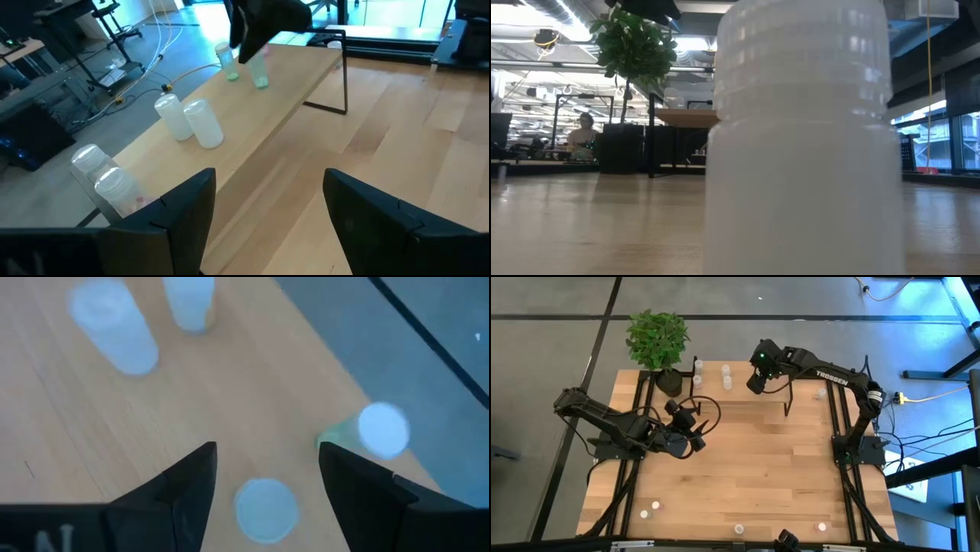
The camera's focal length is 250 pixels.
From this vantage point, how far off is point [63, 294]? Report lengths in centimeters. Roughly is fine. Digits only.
19

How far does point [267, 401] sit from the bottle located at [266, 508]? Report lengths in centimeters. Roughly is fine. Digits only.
9

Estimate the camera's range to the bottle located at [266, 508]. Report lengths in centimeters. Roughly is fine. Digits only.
11

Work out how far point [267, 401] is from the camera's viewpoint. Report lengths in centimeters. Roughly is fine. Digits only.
18

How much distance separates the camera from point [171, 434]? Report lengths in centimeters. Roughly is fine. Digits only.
17

